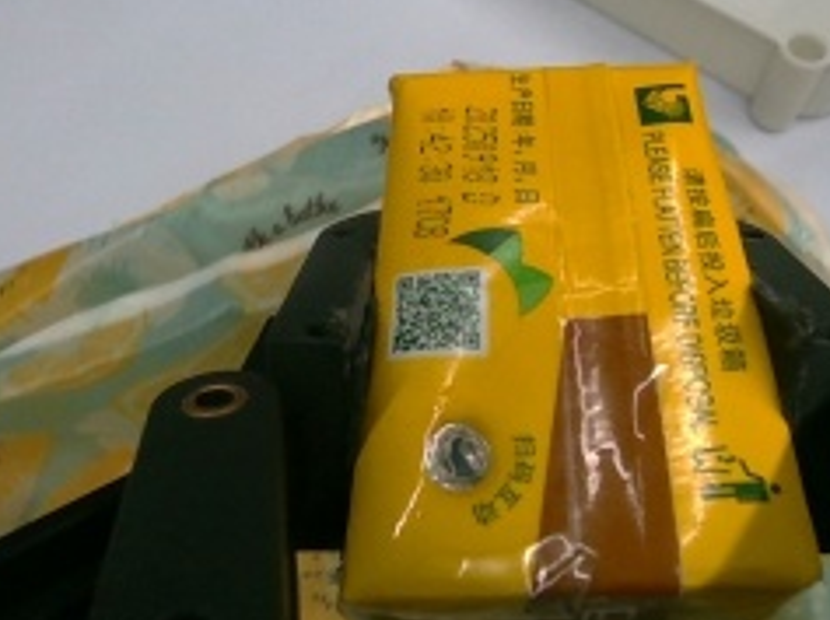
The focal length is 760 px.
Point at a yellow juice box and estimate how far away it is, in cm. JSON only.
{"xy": [579, 509], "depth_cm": 7.0}
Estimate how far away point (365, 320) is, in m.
0.081
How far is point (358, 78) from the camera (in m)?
0.290
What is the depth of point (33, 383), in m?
0.164
